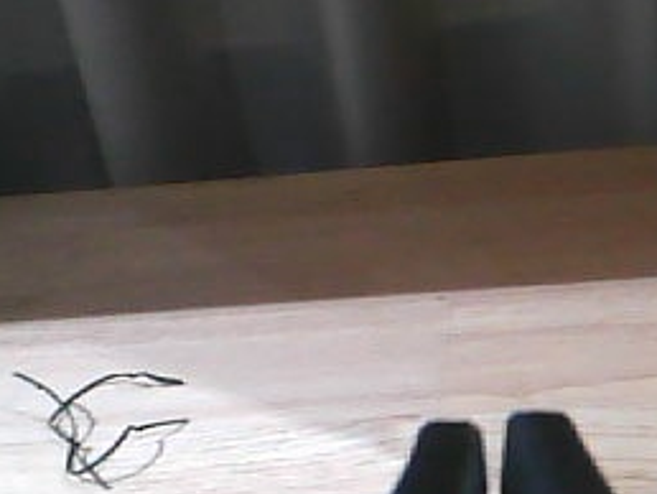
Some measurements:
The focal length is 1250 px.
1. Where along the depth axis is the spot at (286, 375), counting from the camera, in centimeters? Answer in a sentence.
The spot at (286, 375) has a depth from the camera of 47.3 cm.
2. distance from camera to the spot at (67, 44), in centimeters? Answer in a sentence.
The distance from the camera to the spot at (67, 44) is 70.1 cm.
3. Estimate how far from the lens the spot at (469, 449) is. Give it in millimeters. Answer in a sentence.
In camera coordinates, the spot at (469, 449) has a depth of 108 mm.
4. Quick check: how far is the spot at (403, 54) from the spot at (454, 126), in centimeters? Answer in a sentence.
A straight line from the spot at (403, 54) to the spot at (454, 126) would be 4.8 cm long.
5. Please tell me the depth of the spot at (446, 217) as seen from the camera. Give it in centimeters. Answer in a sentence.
Along the camera's viewing axis, the spot at (446, 217) is 57.0 cm out.
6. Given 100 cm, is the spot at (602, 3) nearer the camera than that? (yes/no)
yes
